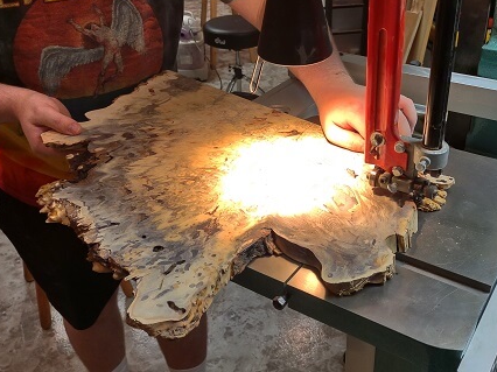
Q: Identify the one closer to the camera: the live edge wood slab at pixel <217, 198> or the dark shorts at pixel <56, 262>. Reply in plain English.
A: Of the two, the live edge wood slab at pixel <217, 198> and the dark shorts at pixel <56, 262>, the one nearest the camera is the live edge wood slab.
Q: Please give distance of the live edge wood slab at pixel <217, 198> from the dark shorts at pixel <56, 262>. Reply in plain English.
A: Measured point to point, the live edge wood slab at pixel <217, 198> and the dark shorts at pixel <56, 262> are 0.5 m apart.
